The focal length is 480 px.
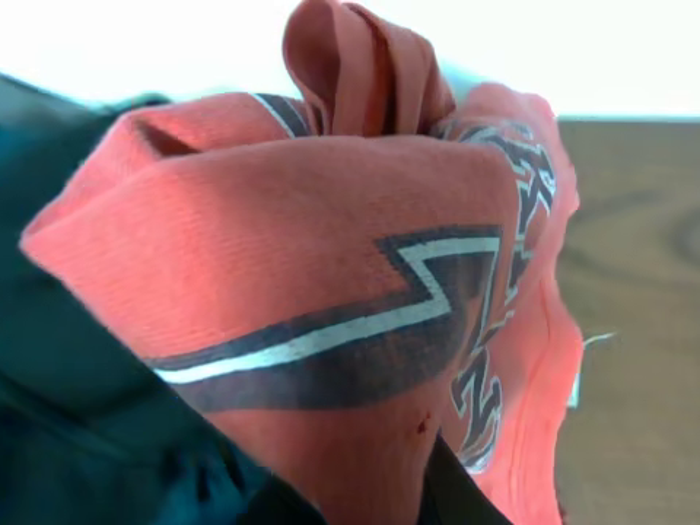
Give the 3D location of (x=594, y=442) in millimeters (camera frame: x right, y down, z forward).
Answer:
(146, 107, 274)

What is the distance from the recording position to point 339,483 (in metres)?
0.063

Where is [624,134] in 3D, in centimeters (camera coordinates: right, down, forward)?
(20.7, -9.6, 34.6)

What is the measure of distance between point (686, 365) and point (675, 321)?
0.092 ft

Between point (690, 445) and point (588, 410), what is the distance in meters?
0.060

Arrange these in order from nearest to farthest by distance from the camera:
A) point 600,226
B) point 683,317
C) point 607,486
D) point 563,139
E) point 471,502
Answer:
point 471,502 → point 607,486 → point 683,317 → point 600,226 → point 563,139

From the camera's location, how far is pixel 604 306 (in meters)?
0.302

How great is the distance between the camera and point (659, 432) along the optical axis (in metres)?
0.273

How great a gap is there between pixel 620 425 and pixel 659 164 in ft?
0.626

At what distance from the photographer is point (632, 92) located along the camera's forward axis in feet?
1.066

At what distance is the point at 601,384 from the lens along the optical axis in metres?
0.286

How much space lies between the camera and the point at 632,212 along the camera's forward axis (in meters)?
0.324

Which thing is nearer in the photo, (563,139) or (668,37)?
(668,37)

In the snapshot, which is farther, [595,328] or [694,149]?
[694,149]

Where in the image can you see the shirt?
[336, 248]

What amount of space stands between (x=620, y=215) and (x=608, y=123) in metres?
0.078

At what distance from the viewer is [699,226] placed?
315mm

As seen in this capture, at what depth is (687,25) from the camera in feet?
0.914
